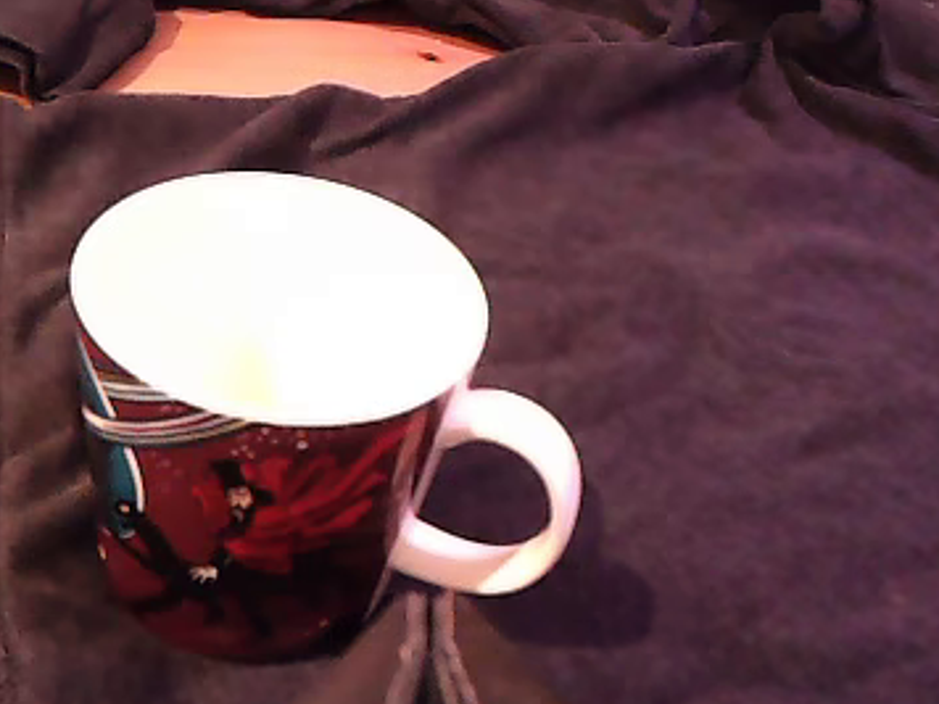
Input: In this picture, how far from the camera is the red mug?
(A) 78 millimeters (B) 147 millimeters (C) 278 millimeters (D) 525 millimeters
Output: C
